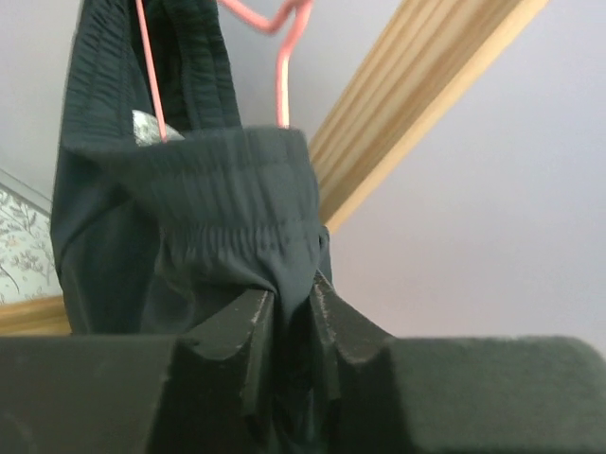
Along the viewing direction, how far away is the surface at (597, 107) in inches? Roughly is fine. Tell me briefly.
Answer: I'd say 11in.
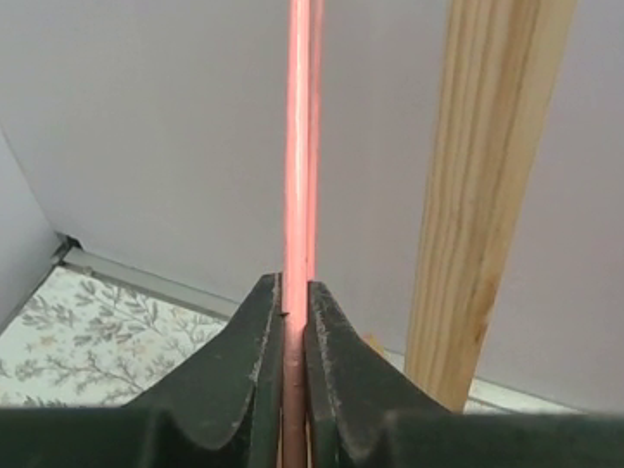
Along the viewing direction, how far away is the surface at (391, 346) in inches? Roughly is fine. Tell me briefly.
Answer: I'd say 26in.
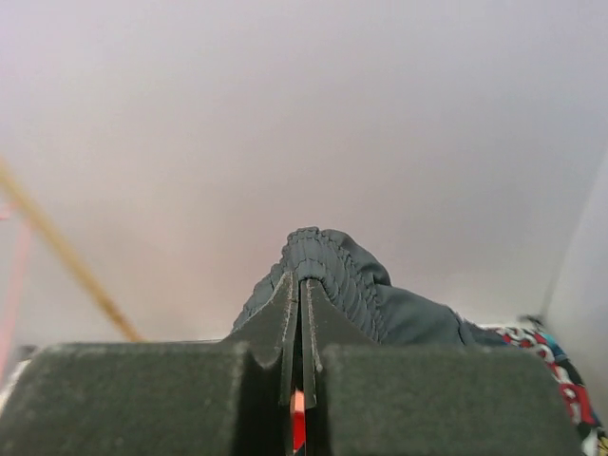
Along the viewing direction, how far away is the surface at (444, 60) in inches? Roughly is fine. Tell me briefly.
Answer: I'd say 18in.
